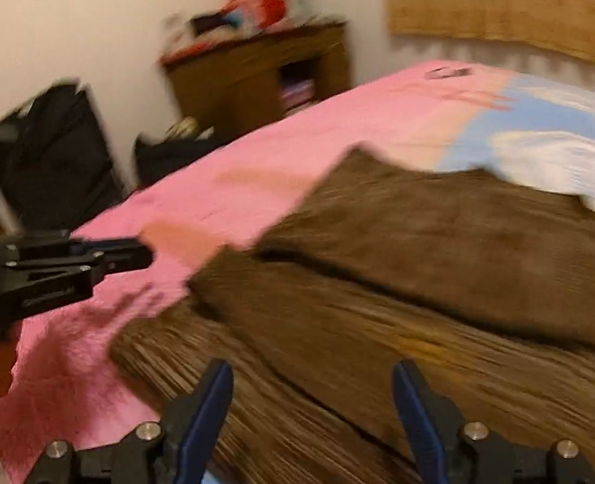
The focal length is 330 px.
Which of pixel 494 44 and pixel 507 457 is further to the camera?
pixel 494 44

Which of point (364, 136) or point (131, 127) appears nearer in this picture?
point (364, 136)

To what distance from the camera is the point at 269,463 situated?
0.126m

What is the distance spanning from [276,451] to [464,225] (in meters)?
0.212

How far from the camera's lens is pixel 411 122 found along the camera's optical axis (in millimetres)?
495

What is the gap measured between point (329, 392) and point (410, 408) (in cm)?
6.8

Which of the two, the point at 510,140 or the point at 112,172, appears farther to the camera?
the point at 112,172

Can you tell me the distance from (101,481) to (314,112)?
641 millimetres

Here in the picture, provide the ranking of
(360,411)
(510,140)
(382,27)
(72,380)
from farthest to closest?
(382,27) > (510,140) > (72,380) > (360,411)

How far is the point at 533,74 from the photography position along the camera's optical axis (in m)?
1.433

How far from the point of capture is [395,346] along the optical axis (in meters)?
0.170

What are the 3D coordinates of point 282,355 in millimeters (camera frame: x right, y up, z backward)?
(-9, -62, -176)

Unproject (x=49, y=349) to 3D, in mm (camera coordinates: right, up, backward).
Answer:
(-211, -82, -211)

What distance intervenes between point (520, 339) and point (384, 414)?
0.094 metres

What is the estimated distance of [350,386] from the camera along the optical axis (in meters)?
0.152

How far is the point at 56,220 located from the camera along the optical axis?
48.63 inches

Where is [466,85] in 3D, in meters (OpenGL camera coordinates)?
(0.447, 0.441, -0.745)

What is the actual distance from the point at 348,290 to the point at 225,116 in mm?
1629

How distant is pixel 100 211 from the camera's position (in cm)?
138.1

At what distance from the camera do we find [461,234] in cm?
23.3

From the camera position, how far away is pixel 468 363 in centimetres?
15.1

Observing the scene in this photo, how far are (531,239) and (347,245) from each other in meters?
0.150

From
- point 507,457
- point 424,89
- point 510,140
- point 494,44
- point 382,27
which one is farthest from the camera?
point 382,27
